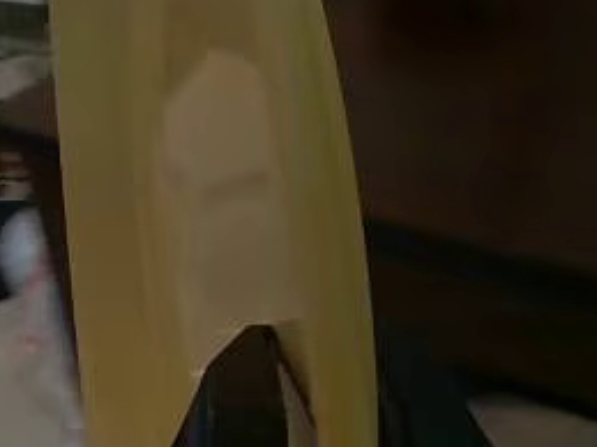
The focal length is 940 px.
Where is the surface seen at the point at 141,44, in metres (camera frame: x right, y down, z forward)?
(-0.028, -0.032, 0.165)

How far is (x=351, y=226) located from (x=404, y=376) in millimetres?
17

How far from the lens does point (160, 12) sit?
157mm

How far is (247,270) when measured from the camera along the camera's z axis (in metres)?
0.137

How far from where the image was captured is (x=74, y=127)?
18.3 cm

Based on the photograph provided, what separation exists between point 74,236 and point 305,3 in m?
0.130

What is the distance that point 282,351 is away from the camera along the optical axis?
9.8 cm

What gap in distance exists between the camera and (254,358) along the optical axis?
9.2 cm

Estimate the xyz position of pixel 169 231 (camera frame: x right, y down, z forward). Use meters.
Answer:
(-0.023, 0.001, 0.166)

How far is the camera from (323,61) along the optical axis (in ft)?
0.234

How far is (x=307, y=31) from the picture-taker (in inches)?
2.76

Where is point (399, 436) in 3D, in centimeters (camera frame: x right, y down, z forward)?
(0.8, 1.8, 8.0)

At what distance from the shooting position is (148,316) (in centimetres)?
17.9

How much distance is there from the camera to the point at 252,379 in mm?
88
